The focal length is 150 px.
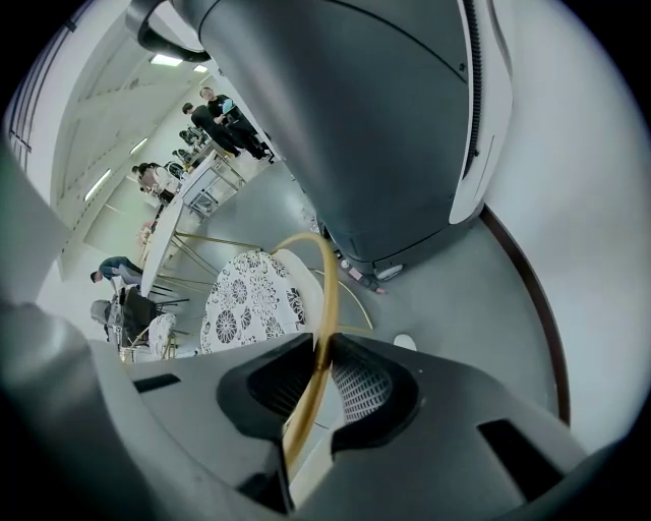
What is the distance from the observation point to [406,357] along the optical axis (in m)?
0.063

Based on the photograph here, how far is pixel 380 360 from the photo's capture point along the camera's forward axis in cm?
6.5

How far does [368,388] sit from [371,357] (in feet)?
0.065

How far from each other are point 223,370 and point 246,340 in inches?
16.20

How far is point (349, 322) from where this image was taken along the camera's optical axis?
2.380 ft

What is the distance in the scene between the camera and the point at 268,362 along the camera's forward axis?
0.063 m

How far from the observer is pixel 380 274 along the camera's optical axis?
648 mm

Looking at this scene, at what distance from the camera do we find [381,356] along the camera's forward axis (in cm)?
6.7

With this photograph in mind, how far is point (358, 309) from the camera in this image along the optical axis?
2.394ft

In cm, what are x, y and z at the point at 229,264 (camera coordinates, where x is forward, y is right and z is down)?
(48.6, -33.5, 1.6)

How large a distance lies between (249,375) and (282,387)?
3.2 centimetres

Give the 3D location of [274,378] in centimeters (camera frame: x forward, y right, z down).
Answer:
(6.5, -2.6, 6.1)

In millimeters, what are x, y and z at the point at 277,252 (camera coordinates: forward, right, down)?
(416, -134, -18)

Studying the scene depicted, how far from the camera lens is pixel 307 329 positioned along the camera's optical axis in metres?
0.297

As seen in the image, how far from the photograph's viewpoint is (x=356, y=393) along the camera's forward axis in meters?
0.078
